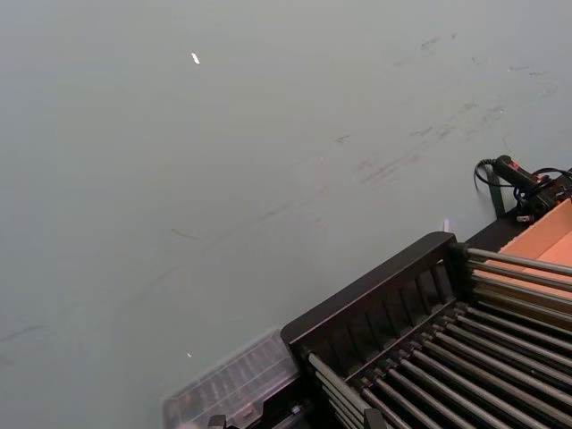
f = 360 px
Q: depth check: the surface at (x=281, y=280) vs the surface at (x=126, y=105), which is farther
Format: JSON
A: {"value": "surface at (x=281, y=280)"}
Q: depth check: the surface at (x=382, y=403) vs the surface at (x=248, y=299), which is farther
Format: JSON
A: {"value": "surface at (x=248, y=299)"}
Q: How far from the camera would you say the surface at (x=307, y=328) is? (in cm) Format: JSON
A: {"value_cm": 39.6}
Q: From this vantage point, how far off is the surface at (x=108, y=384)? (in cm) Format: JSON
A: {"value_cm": 42.6}
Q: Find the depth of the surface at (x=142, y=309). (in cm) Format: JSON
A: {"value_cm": 41.7}
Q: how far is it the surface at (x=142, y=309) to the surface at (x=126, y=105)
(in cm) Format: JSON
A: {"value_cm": 23.1}
